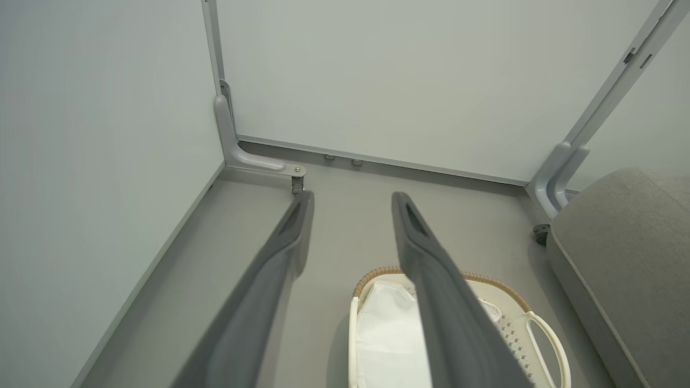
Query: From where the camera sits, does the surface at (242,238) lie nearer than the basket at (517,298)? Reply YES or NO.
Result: NO
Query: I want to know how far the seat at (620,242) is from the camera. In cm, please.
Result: 45.8 centimeters
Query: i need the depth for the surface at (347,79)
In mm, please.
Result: 660 millimeters
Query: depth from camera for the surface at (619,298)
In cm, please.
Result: 44.2 centimeters
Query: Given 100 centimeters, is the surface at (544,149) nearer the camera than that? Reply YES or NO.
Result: YES
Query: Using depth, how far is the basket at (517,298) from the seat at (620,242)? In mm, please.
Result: 239 millimeters
